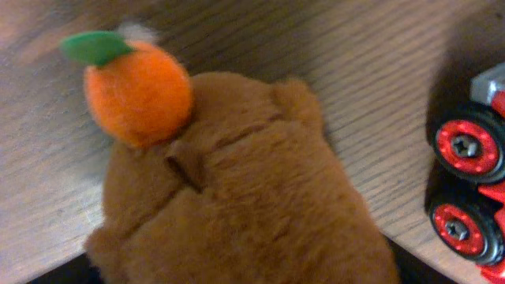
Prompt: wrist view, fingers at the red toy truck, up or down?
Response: Up, in the camera frame.

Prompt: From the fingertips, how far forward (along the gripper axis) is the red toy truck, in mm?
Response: Something like 22 millimeters.

